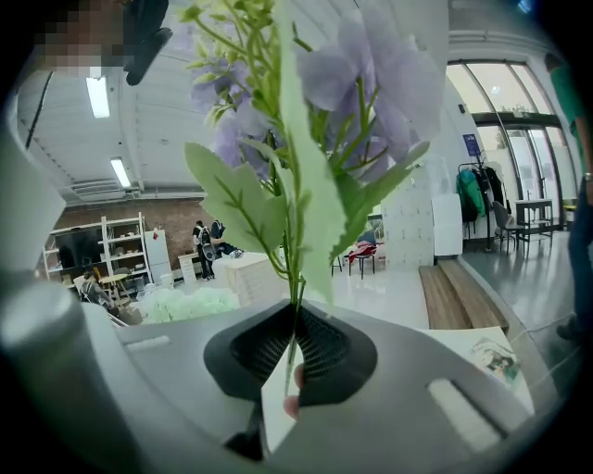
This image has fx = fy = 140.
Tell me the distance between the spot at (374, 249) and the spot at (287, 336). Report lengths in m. 2.58 m
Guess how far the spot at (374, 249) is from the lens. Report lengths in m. 2.28 m
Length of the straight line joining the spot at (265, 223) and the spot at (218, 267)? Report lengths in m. 1.91 m
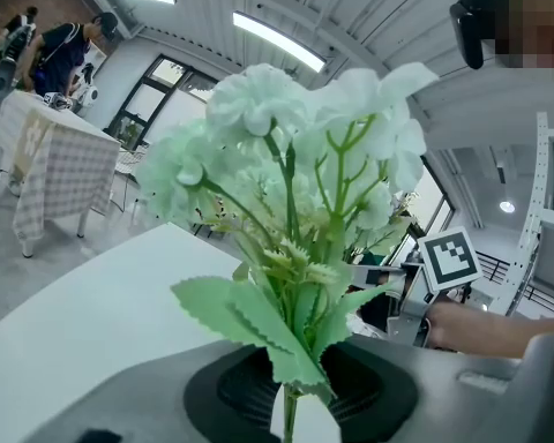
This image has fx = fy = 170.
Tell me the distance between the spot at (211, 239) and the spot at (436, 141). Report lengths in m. 3.27 m
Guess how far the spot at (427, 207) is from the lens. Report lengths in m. 3.88 m
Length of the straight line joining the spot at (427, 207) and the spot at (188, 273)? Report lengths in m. 5.60 m
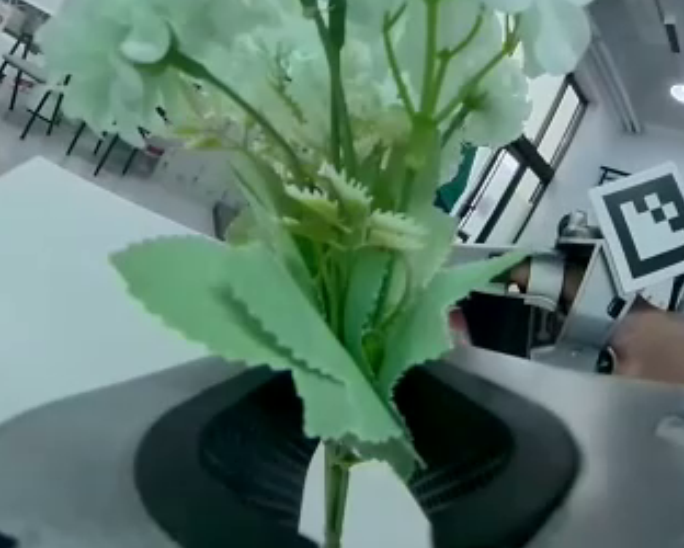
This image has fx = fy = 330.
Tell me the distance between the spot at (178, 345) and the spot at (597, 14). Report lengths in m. 5.98 m
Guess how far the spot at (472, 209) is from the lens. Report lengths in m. 4.57 m
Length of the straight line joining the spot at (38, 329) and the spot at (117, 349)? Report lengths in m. 0.06 m
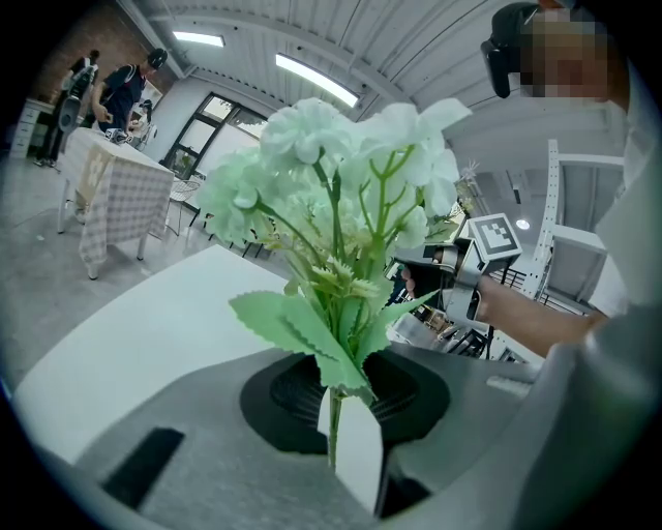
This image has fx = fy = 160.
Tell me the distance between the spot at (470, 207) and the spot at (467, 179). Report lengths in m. 0.88 m
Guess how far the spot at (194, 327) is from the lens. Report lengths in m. 0.17 m
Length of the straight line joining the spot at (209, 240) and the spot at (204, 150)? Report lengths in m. 2.19 m
